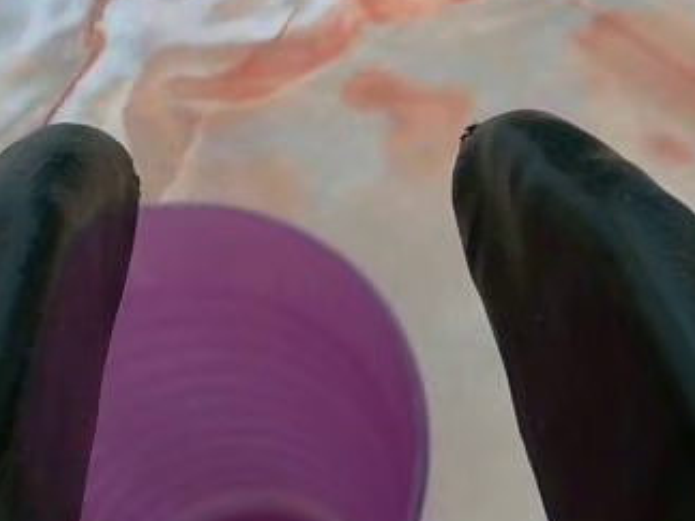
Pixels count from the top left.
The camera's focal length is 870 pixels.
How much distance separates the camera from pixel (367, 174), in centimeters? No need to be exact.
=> 24
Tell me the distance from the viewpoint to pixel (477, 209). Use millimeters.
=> 97
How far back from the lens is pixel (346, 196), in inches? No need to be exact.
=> 9
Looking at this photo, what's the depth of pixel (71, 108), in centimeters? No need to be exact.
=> 28
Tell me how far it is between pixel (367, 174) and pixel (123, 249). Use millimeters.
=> 144
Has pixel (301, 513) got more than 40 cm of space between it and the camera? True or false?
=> false
